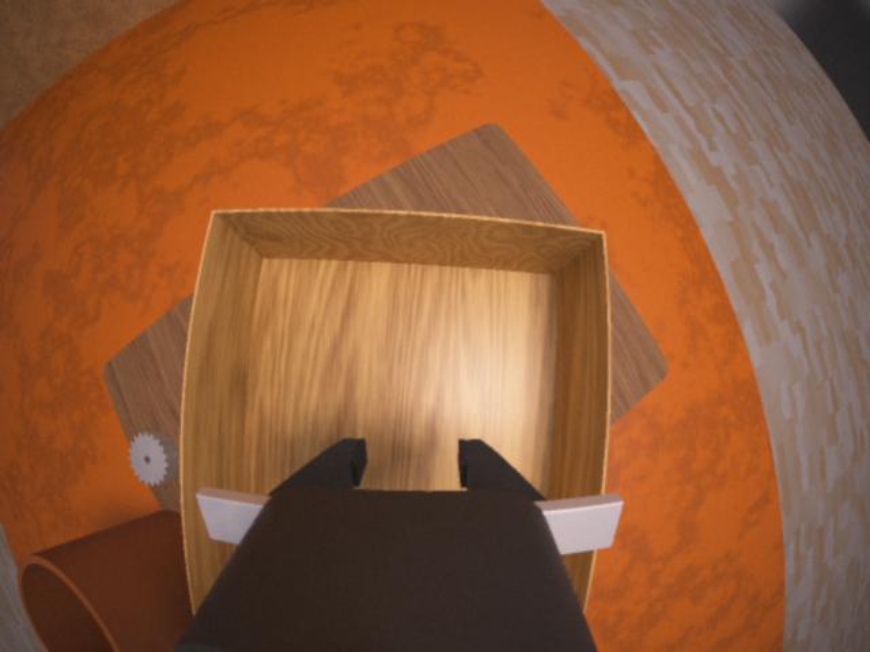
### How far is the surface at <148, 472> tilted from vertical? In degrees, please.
90

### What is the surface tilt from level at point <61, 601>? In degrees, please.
89

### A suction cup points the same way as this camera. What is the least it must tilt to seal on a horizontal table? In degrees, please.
10

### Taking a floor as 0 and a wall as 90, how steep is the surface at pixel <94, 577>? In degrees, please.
90

